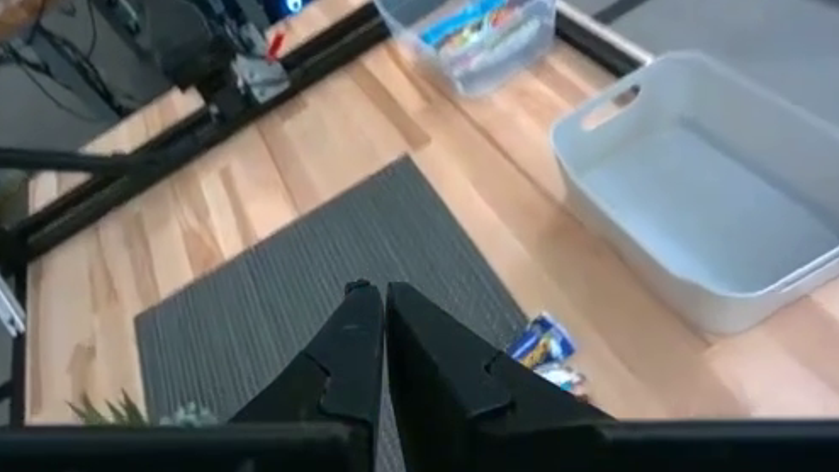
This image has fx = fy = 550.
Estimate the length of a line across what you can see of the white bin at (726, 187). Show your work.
True size: about 15.3 cm
Edges: (633, 266), (790, 105)
Apparent size = sqrt((790 - 633)^2 + (266 - 105)^2) = 225 px
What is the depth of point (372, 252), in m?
0.55
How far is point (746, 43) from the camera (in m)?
1.53
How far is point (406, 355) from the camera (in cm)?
8.6
